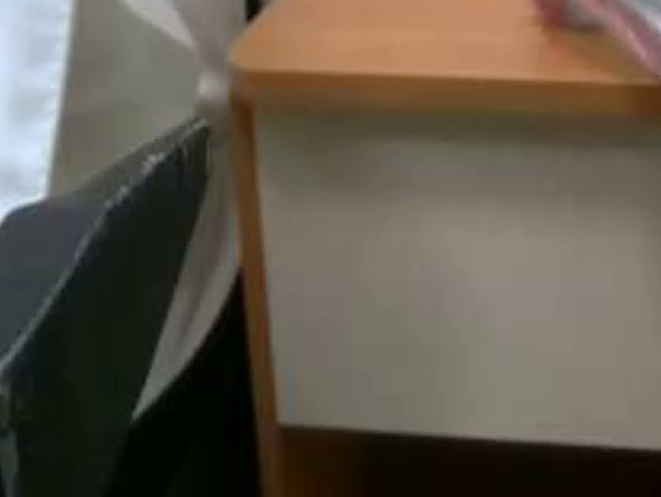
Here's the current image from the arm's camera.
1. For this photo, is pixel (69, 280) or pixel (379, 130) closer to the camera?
pixel (69, 280)
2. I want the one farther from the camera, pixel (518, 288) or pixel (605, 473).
pixel (605, 473)
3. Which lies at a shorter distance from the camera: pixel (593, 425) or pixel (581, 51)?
pixel (581, 51)
